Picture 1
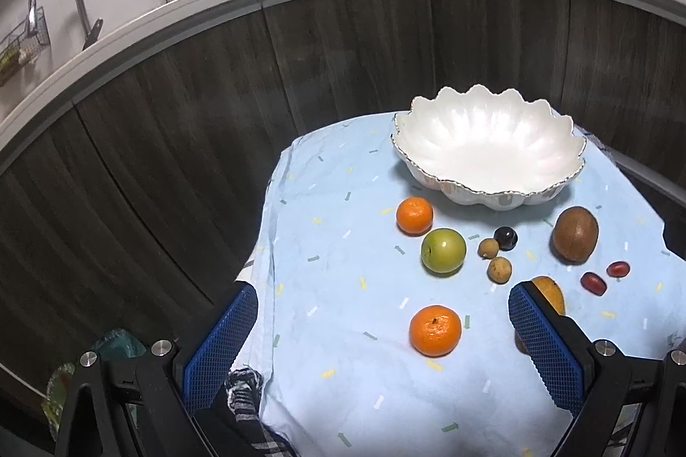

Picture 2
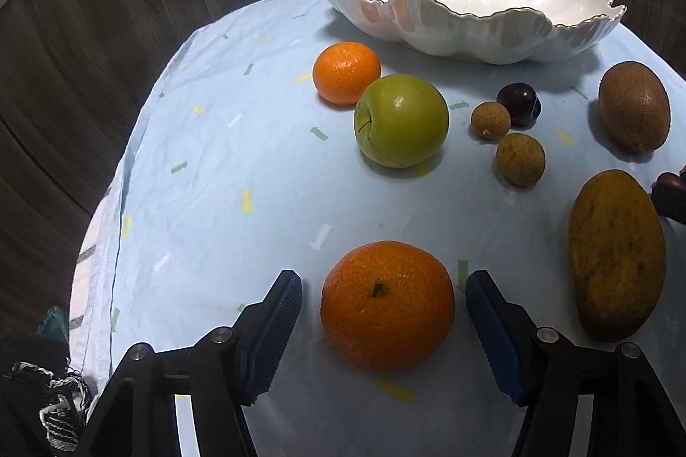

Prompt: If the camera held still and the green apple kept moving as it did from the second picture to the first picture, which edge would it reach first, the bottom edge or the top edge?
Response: the bottom edge

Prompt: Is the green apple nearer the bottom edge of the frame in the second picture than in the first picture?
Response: no

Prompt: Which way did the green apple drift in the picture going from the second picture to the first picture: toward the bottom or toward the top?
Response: toward the bottom

